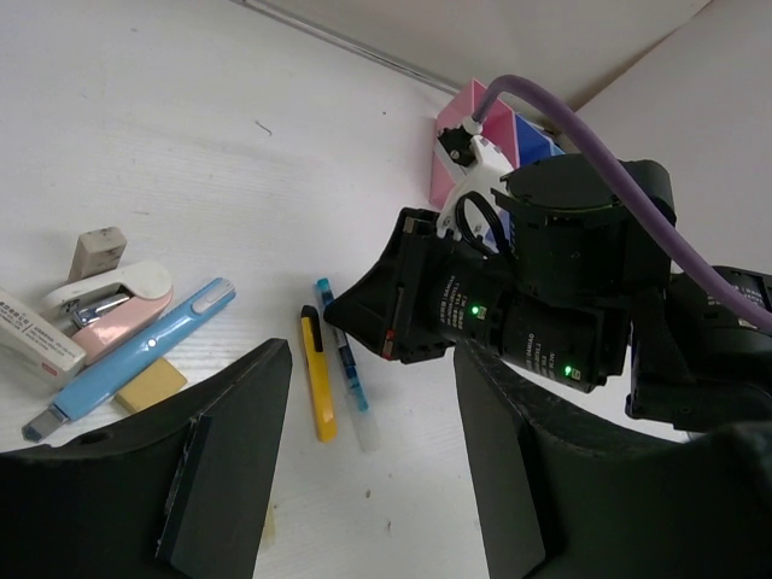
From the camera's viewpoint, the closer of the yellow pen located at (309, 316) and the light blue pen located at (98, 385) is the light blue pen.
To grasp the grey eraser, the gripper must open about 30 millimetres.
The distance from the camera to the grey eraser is 246 millimetres.
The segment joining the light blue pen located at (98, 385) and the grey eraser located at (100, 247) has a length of 76 millimetres.
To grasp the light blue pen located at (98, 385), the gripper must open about 19 millimetres.
